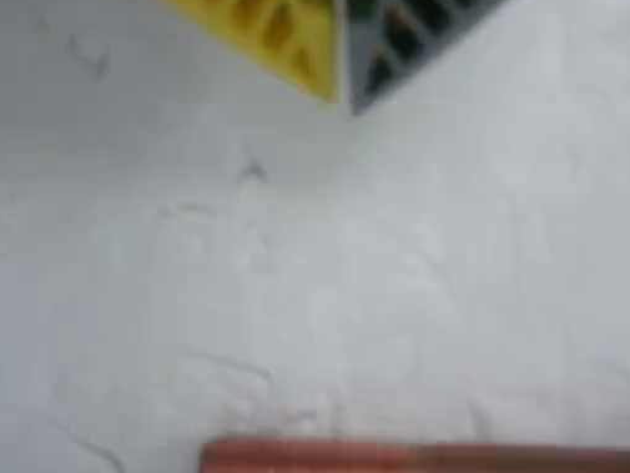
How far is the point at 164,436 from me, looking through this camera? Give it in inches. Estimated at 6.0 in.
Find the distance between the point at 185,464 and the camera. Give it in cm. Close to 15.0 cm.
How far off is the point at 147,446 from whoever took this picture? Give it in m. About 0.152 m.
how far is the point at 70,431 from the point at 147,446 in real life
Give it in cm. roughly 2.1 cm
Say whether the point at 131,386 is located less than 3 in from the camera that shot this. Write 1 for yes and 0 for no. 0
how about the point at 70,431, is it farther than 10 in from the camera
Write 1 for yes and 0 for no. 0
